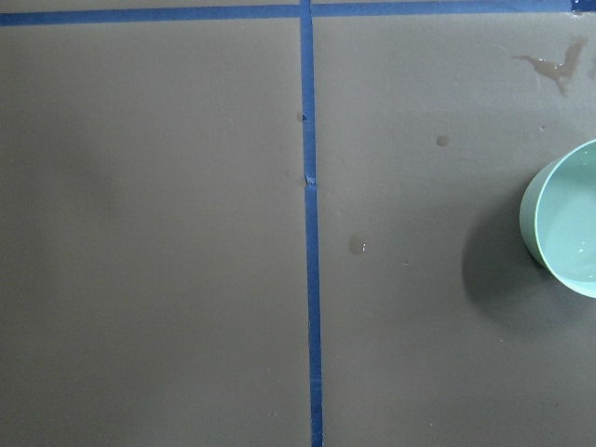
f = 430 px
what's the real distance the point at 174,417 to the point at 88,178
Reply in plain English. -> It comes to 20.8cm.
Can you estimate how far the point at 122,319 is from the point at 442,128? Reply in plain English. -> Roughly 30.1cm.
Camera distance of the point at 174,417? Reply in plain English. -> Maybe 36.0cm.
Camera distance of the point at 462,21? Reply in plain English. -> Somewhere near 34.0cm.
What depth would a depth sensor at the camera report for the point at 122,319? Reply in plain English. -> The depth is 35.3cm.
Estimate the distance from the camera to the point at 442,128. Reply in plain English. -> Somewhere near 34.7cm.
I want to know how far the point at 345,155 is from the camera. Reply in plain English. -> The camera is 34.7cm from the point at 345,155.
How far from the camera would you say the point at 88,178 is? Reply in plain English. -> It's roughly 34.4cm from the lens.
